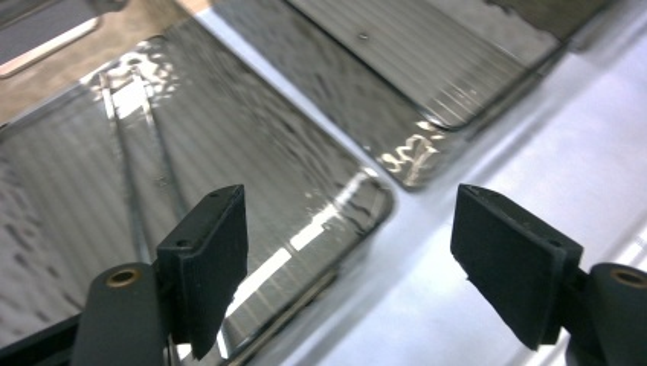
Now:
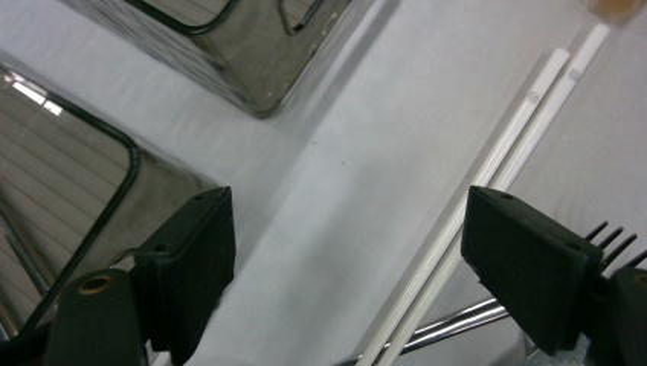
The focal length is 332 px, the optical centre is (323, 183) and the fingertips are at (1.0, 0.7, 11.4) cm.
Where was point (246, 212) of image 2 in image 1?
[381, 264]
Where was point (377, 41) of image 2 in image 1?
[511, 162]
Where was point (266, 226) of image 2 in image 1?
[398, 280]
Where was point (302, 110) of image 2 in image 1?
[443, 196]
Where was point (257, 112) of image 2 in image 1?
[406, 186]
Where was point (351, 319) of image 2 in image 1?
out of view
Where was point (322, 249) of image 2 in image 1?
[436, 306]
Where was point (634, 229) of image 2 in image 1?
out of view
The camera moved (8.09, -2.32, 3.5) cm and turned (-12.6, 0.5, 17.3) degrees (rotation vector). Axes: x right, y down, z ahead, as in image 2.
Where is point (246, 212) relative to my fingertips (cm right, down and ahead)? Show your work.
Match in image 1: (381, 264)
Lens distortion: small
With the camera's turn undone = (381, 264) rotated by (12.6, -0.5, -17.3) degrees = (387, 171)
Shift in x = 387 - 246 = 141 px
Pixels from centre = 387 - 323 = 64 px
Depth = (focal length * move right - pixels from centre * move ahead) / shift = (332 * 8.09 - 64 * 3.5) / 141 = (2685.88 - 224) / 141 = 2461.88 / 141 = 17.5 cm
Right of the camera = (x - centre x) * depth / focal length = (246 - 323) * 17.5 / 332 = -4.1 cm
Down from the camera = (y - centre y) * depth / focal length = (212 - 183) * 17.5 / 332 = 1.5 cm
Offset = (right, down, depth) - fingertips = (-4.1, 1.5, 17.5) - (1.0, 0.7, 11.4) = (-5.1, 0.8, 6.1) cm
Between the fingers? no
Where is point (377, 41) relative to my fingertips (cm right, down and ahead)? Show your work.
Match in image 1: (511, 162)
Lens distortion: small
With the camera's turn undone = (511, 162) rotated by (12.6, -0.5, -17.3) degrees = (491, 29)
Shift in x = 491 - 377 = 114 px
Pixels from centre = 491 - 323 = 168 px
Depth = (focal length * move right - pixels from centre * move ahead) / shift = (332 * 8.09 - 168 * 3.5) / 114 = (2685.88 - 588) / 114 = 2097.88 / 114 = 18.4 cm
Right of the camera = (x - centre x) * depth / focal length = (377 - 323) * 18.4 / 332 = 3.0 cm
Down from the camera = (y - centre y) * depth / focal length = (41 - 183) * 18.4 / 332 = -7.9 cm
Offset = (right, down, depth) - fingertips = (3.0, -7.9, 18.4) - (1.0, 0.7, 11.4) = (2.0, -8.6, 7.0) cm
Between the fingers? no
